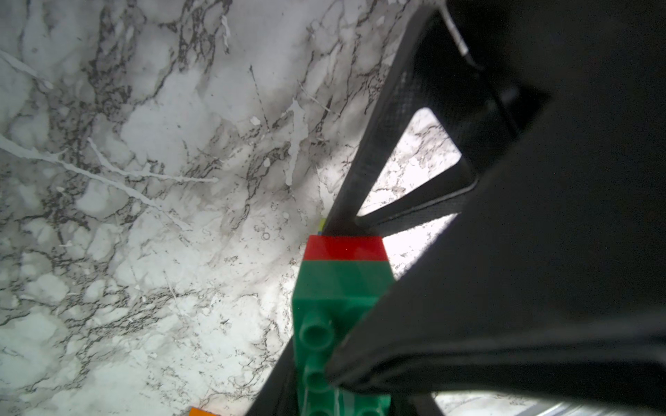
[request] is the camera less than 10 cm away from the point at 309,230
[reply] No.
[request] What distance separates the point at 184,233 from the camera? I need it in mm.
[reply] Approximately 142 mm.
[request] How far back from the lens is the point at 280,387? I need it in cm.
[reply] Approximately 7 cm.
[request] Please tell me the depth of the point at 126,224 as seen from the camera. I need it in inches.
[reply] Approximately 5 in.
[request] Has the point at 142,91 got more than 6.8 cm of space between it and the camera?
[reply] Yes.
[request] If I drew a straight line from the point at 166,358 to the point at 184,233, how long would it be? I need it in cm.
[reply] Approximately 11 cm.
